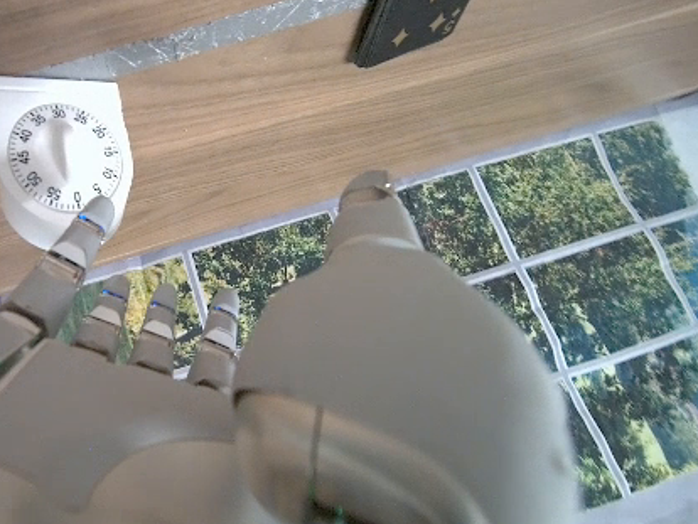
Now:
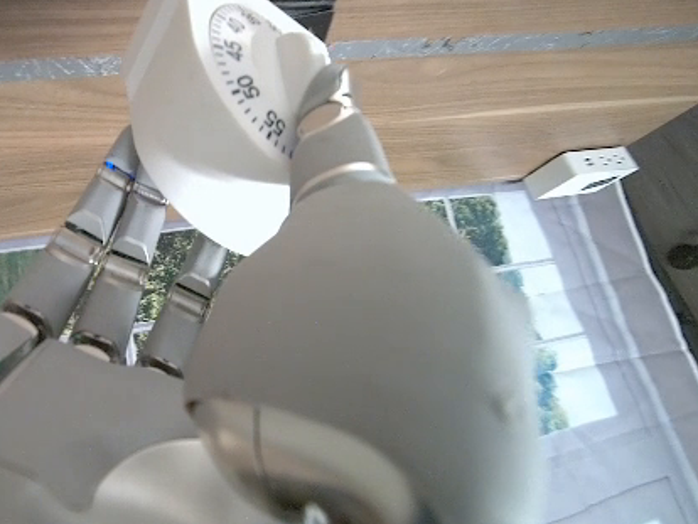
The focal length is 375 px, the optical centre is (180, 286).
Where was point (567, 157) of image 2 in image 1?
out of view
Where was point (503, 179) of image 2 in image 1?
[668, 96]
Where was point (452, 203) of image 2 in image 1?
[603, 138]
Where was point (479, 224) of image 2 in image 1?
[644, 161]
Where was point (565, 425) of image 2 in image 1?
out of view
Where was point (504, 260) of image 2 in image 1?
[688, 201]
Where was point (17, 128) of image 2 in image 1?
hidden
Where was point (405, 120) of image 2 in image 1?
[569, 40]
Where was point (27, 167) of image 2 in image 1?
hidden
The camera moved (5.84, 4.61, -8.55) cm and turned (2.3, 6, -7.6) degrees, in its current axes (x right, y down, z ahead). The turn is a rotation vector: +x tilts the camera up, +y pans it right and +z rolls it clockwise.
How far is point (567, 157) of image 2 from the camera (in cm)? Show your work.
In image 1: out of view, so can't triangulate
Estimated depth ≈ 62.3 cm
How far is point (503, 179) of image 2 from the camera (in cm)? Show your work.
In image 1: (668, 96)
Lens distortion: small, but non-square pixels can throw off triangulation
Estimated depth ≈ 68.7 cm
